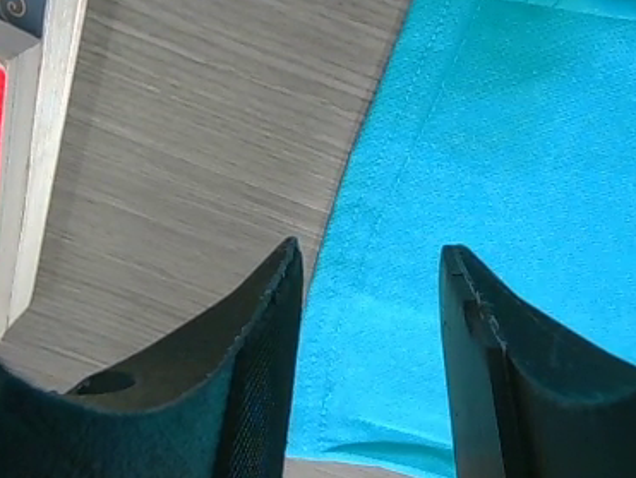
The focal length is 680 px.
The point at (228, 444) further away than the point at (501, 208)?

no

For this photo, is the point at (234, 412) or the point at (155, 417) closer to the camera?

Comparing the point at (234, 412) with the point at (155, 417), the nearer to the camera is the point at (155, 417).

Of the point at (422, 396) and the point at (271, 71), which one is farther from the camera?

Between the point at (271, 71) and the point at (422, 396), the one lying at greater depth is the point at (422, 396).

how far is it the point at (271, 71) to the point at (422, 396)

The distance separating the point at (271, 71) and the point at (422, 396) is roughly 14.0 cm.

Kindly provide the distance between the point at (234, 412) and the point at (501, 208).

Between the point at (234, 412) and the point at (501, 208), the distance is 15.2 cm.

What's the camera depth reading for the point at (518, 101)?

From the lens, the point at (518, 101) is about 19.4 cm away.

